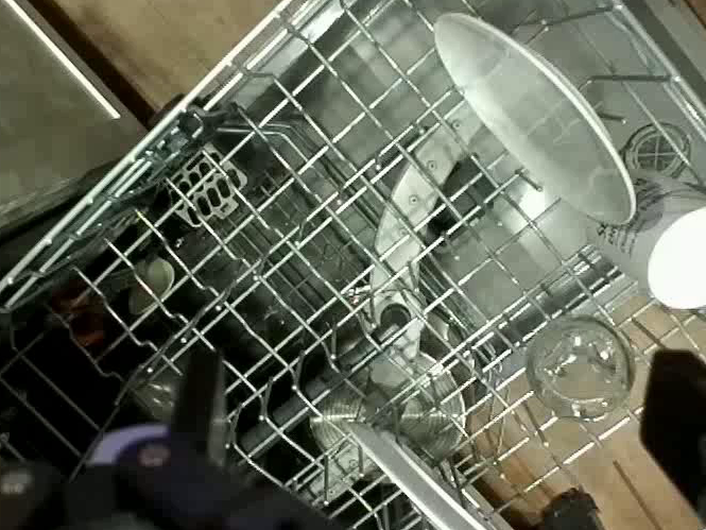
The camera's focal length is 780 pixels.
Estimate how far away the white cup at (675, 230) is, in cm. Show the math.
Actual size ≈ 7.7 cm
Opposite edges: (646, 286), (697, 190)
Size in the image = √((697 − 646)² + (286 − 190)²) = 109 px
Distance from the camera = focal length × actual size / size in the image = 780 × 7.7 / 109 = 55.1 cm
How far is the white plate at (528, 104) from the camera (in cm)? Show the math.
Actual size ≈ 18.7 cm
Opposite edges: (449, 14), (629, 219)
Size in the image = √((629 − 449)² + (219 − 14)²) = 273 px
Distance from the camera = focal length × actual size / size in the image = 780 × 18.7 / 273 = 53.4 cm
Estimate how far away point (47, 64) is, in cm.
105.0
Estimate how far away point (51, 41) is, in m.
1.099
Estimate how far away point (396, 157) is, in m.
0.696
